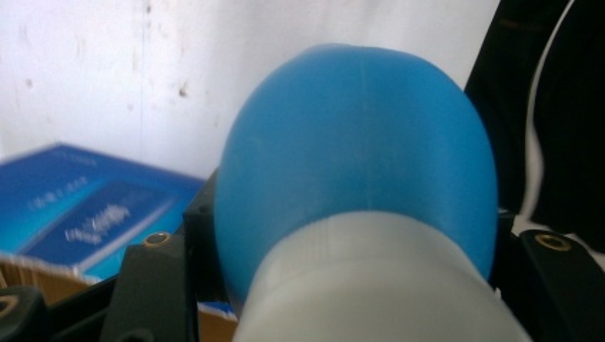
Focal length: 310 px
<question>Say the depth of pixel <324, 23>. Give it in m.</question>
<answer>That's 0.268 m.</answer>
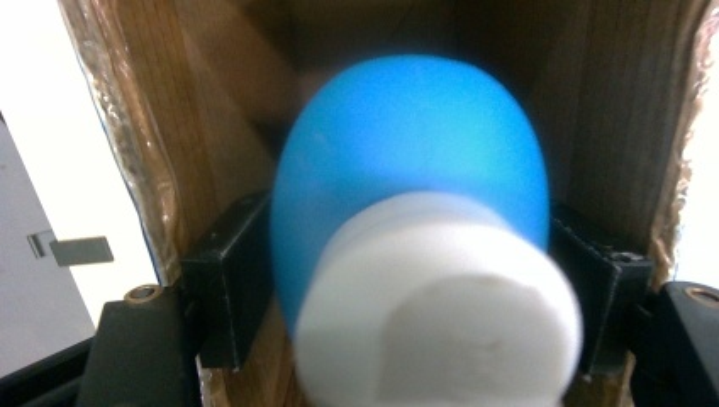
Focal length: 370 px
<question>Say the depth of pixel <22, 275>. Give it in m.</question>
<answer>That's 0.307 m.</answer>
